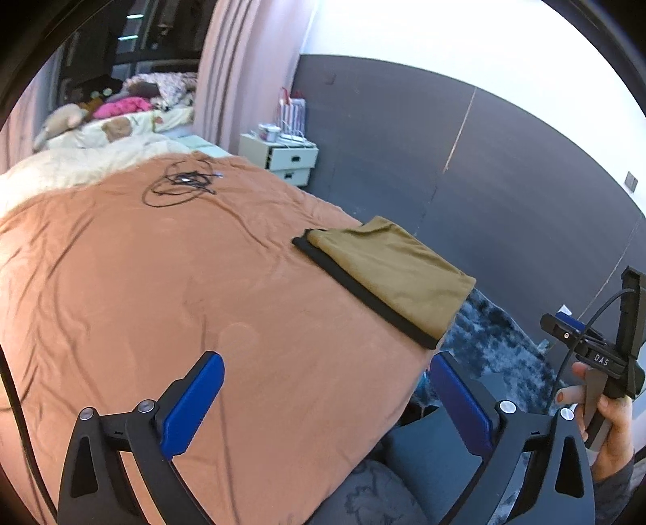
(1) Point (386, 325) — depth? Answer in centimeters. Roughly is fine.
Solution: 43 cm
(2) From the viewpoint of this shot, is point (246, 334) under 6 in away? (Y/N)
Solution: N
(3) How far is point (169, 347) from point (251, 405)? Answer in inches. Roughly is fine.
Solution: 6 in
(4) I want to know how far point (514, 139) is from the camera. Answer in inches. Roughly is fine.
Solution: 31 in
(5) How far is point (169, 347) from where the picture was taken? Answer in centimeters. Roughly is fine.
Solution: 29 cm
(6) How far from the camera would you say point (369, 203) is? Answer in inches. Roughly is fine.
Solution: 60 in
